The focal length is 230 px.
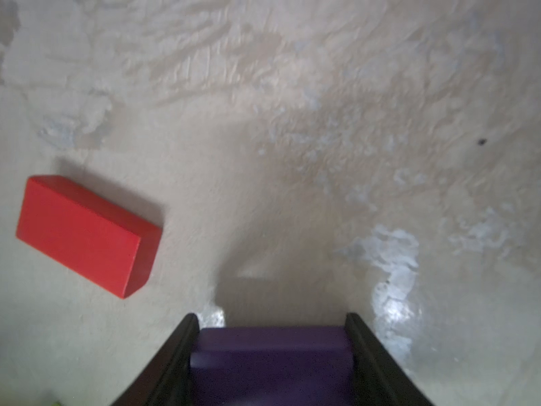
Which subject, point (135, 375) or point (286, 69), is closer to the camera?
point (286, 69)

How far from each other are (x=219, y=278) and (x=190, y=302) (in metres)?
0.02

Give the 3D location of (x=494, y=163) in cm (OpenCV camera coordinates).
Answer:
(8.2, -1.4, 8.2)

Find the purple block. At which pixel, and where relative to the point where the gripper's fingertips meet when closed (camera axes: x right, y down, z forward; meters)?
(270, 365), offset (-0.003, 0.002, -0.017)

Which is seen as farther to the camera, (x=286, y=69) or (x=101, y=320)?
(x=101, y=320)

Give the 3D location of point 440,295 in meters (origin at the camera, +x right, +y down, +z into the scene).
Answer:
(0.069, 0.035, 0.091)

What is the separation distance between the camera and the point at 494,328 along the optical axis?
0.290 feet

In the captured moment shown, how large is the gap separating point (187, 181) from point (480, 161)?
118 mm

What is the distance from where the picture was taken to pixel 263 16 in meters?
0.09

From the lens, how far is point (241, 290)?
0.11 metres

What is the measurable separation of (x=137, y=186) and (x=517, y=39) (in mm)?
160

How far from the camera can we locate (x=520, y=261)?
0.08 m

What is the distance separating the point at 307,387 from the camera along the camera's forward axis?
7.8cm

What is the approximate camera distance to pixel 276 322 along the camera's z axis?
4.17 inches

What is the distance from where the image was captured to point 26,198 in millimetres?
106

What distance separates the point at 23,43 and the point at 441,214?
0.673 ft

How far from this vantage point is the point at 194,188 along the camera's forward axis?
105 millimetres
